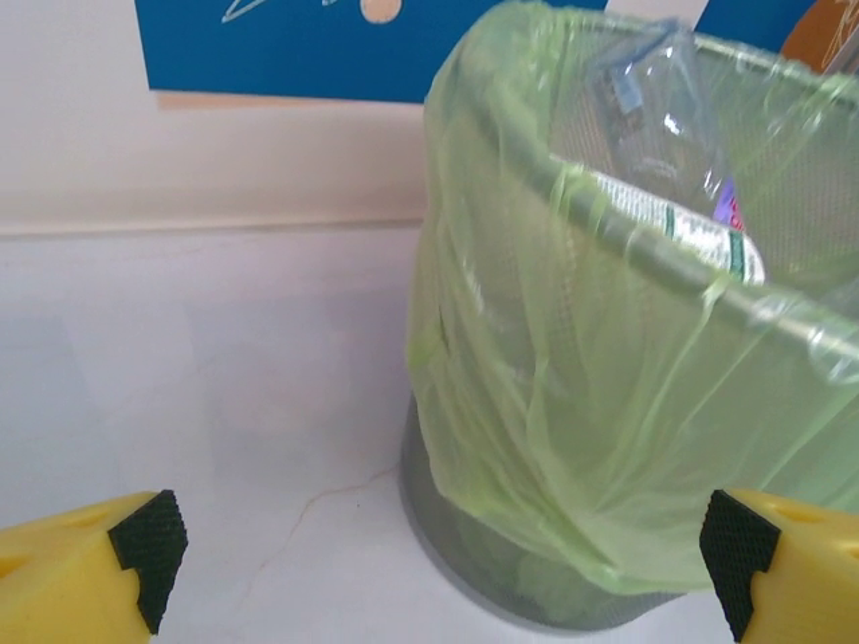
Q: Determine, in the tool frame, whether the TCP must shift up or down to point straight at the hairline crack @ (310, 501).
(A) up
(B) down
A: B
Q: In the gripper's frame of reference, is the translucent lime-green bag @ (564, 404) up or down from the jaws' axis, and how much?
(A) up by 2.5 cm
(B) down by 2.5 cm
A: B
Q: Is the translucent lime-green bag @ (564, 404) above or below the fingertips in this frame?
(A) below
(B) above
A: B
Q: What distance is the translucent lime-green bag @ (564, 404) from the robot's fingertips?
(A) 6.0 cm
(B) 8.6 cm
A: B
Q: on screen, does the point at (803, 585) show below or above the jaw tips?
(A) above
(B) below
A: B
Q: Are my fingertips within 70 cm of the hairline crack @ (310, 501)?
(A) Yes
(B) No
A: A
